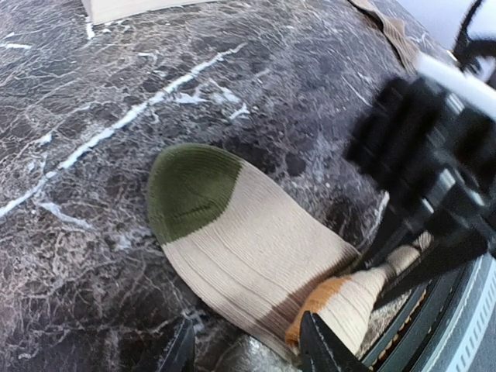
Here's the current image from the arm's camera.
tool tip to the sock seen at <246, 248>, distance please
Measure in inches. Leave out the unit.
2
